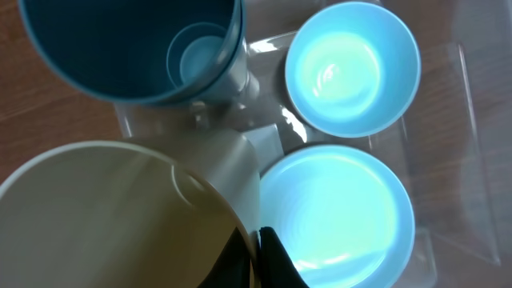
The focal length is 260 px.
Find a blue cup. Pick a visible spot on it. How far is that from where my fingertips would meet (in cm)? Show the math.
Where the fingertips would meet: pixel (254, 236), depth ≈ 9.5 cm
Blue cup: pixel (353, 73), depth ≈ 25.7 cm
Forward = object depth - fingertip depth = 25.7 - 9.5 = 16.2 cm
Right of the fingertips ≈ 9.6 cm
Down from the fingertips ≈ -10.5 cm
Straight-line distance = sqrt(forward^2 + right^2 + down^2) = sqrt(16.2^2 + 9.6^2 + (-10.5)^2) = 21.6 cm
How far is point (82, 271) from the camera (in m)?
0.12
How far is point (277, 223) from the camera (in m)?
0.31
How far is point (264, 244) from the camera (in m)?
0.08
